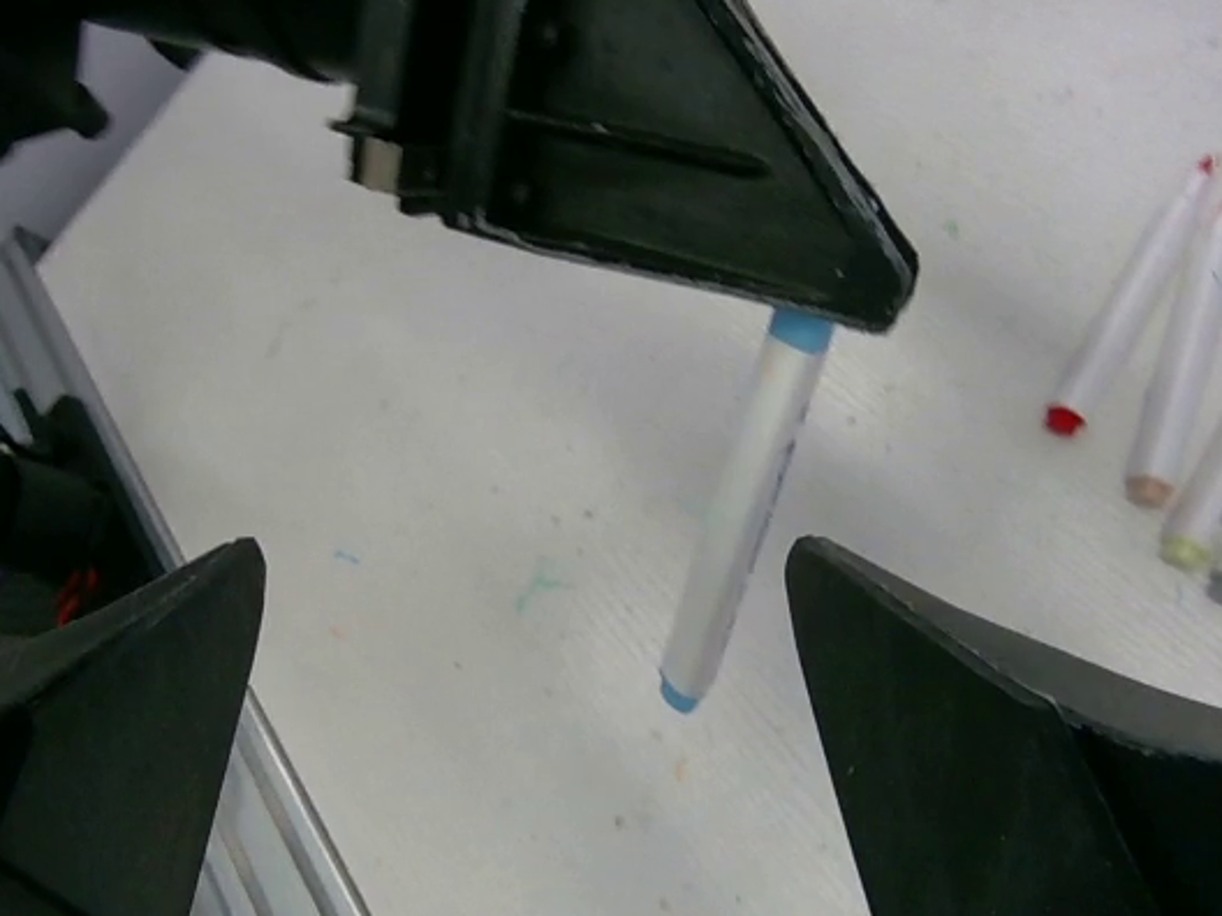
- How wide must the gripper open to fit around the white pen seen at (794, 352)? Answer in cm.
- 1.2 centimeters
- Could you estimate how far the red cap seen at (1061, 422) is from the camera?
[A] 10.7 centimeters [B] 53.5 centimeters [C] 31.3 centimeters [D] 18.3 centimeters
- C
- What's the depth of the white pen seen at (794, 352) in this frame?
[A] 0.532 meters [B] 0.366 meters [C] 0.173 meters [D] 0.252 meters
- C
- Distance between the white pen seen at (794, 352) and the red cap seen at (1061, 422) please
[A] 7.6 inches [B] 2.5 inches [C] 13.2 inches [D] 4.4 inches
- A
